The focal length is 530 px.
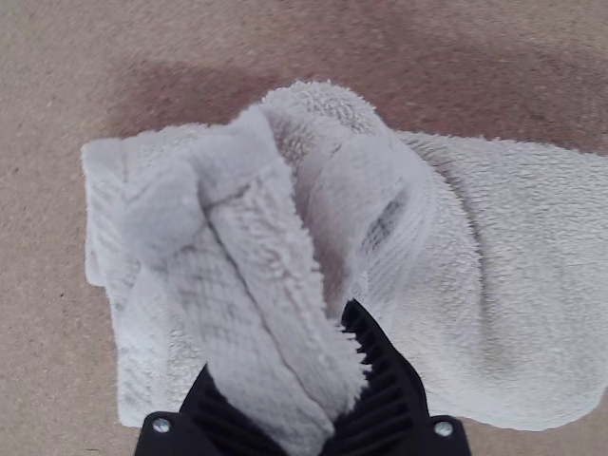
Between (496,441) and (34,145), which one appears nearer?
(34,145)

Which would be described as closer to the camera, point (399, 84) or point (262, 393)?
point (262, 393)

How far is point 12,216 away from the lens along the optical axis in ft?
0.584

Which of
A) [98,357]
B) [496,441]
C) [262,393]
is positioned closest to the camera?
[262,393]

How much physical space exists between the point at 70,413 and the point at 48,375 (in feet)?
0.064

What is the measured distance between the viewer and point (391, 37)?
0.585 feet

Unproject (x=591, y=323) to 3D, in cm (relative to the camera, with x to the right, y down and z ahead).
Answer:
(11.8, 3.5, 18.8)

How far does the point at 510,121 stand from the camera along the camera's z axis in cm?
18.7

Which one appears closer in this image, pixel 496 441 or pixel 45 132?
pixel 45 132

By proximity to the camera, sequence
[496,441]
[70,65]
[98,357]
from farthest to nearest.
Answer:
[496,441]
[98,357]
[70,65]

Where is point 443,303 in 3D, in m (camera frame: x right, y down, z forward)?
(0.047, 0.023, 0.182)

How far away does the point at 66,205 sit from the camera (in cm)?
18.0

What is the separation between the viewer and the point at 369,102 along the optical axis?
0.181 meters

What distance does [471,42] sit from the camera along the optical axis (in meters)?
0.180

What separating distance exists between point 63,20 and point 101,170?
73mm

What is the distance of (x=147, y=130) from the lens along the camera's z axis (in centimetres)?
17.8

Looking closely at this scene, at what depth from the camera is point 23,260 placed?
0.181m

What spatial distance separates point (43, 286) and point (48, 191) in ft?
0.126

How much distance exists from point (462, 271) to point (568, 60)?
104 mm

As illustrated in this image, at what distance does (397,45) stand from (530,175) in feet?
0.232

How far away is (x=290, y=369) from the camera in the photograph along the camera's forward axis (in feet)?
0.349

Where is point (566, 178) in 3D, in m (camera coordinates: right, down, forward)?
(0.103, -0.025, 0.187)

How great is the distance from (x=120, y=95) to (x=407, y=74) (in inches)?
4.17
